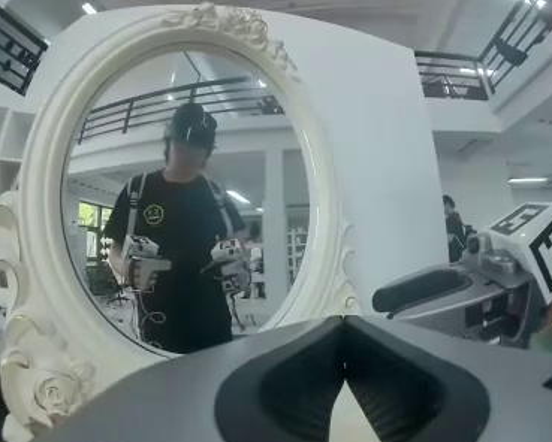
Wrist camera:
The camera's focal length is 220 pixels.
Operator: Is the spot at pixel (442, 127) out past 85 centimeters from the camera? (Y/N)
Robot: Y.
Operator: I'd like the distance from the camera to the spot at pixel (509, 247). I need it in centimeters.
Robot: Approximately 13.2 centimeters.
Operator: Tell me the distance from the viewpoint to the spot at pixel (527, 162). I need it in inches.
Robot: Approximately 107.6 inches.
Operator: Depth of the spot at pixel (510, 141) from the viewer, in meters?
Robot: Approximately 2.145 meters.
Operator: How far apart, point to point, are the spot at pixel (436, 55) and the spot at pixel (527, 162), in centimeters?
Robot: Approximately 317.6 centimeters.
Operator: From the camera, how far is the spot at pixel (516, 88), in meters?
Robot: Approximately 1.338 meters.
